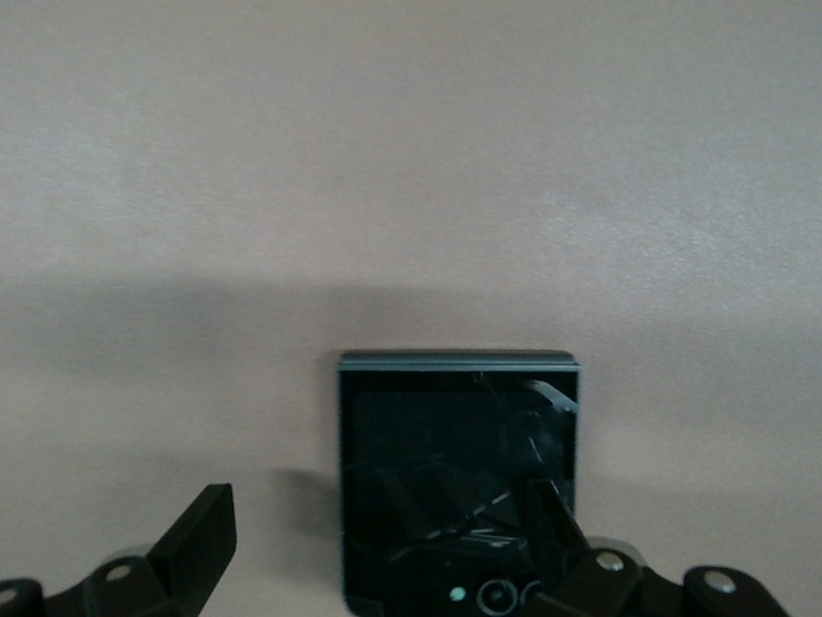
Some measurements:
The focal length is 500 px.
Is the phone @ x=456, y=482 left or right of the robot hand? Answer in JSON.
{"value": "right"}
Based on the wrist camera, what up or down move of the end effector aligns it with the phone @ x=456, y=482? I need it in metres. Answer in JSON. Use signs: + is down.
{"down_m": -0.011}
